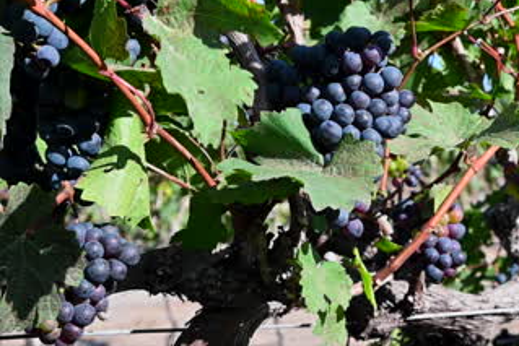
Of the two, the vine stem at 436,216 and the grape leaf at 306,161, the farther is the vine stem.
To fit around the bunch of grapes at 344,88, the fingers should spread 9.5 centimeters.
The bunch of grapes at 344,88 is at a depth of 100.6 centimeters.
